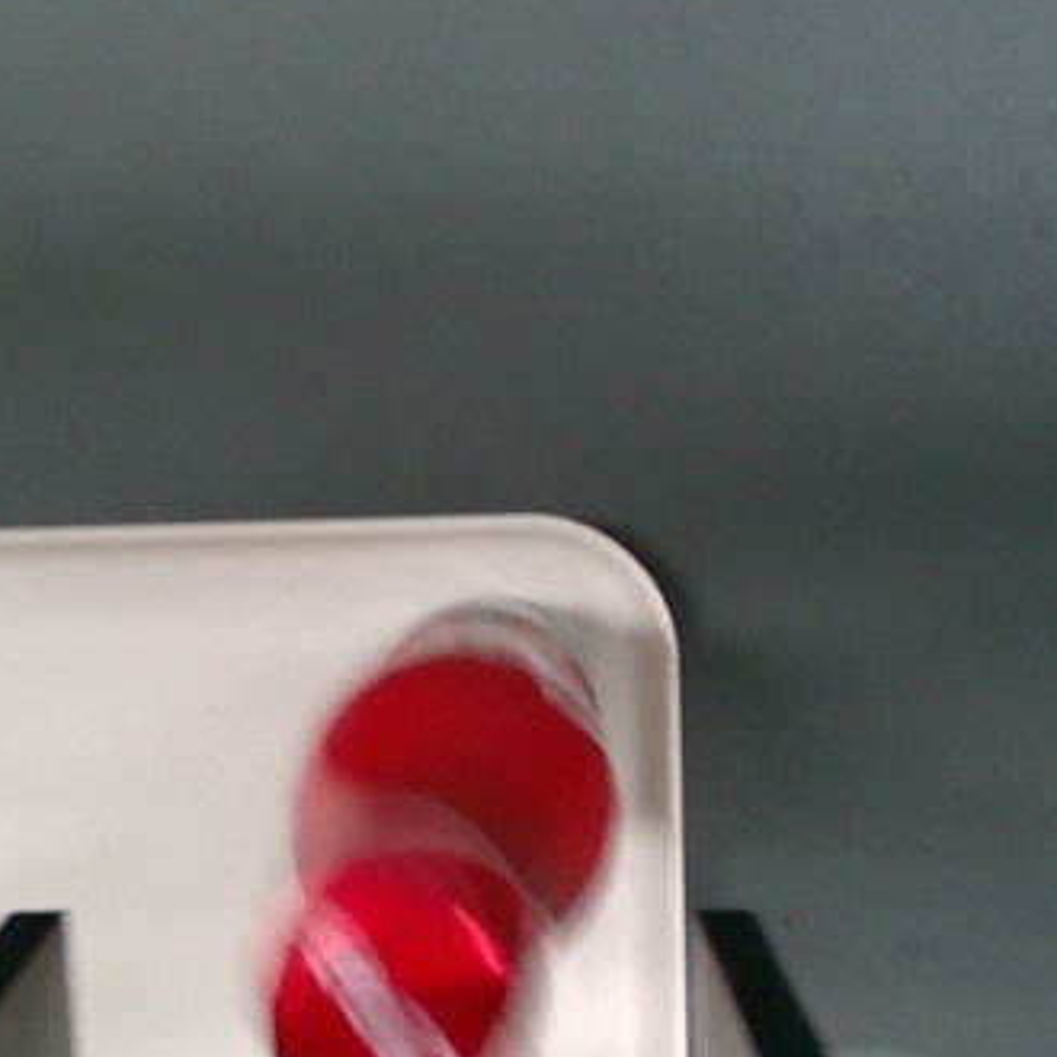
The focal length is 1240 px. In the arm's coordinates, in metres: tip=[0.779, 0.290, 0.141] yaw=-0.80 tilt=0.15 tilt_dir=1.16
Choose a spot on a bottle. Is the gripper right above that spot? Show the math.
Bottle: pixel (446, 901)
Spot straight below the gripper: (366, 951)
Error right in the image: about 0.012 m
Error up in the image: about 0.014 m
Image right, in the arm's axes = (cos(yaw), sin(yaw)) = (cos(-0.80), sin(-0.80)) = (0.697, -0.717)
Image up, in the arm's axes = (-sin(yaw), cos(yaw)) = (0.717, 0.697)
Move = error right * image right + error up * image up = 0.012 * (0.697, -0.717) + 0.014 * (0.717, 0.697) = (0.018, 0.001) m
Goal = tip + move = (0.779, 0.290) + (0.018, 0.001) = (0.797, 0.291) m
Length of the move = sqrt(0.018^2 + 0.001^2) = 0.018 m
Lined up (within 0.02 m)? 0.018 < 0.02, so yes
